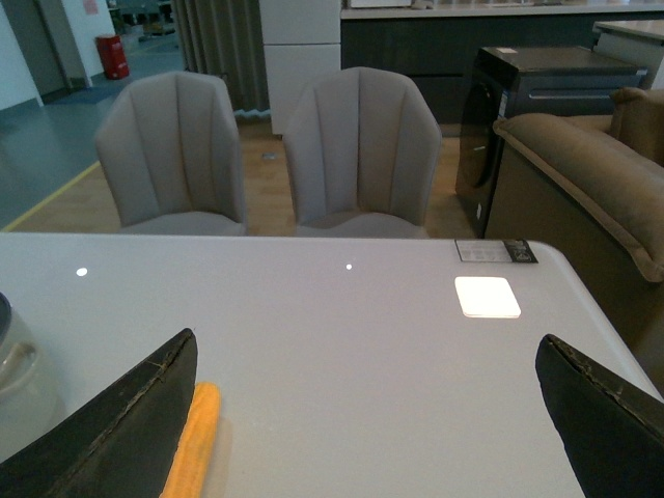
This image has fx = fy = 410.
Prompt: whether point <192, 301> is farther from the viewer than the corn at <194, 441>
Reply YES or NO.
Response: YES

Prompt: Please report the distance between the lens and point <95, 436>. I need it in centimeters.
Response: 6.6 centimeters

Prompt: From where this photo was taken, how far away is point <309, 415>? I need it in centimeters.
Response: 47.9 centimeters

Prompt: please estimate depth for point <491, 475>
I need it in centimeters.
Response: 42.2 centimeters

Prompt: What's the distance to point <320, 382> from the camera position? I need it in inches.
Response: 20.6 inches

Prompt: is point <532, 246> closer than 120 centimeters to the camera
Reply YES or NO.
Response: YES

